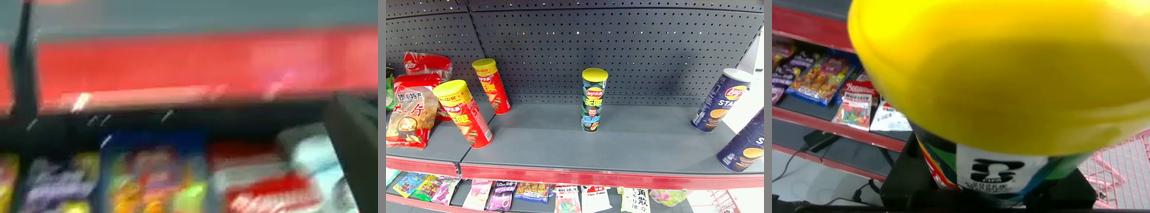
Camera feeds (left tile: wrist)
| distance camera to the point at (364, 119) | 11.8 cm |
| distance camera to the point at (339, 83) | 34.0 cm |
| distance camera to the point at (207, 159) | 76.7 cm |
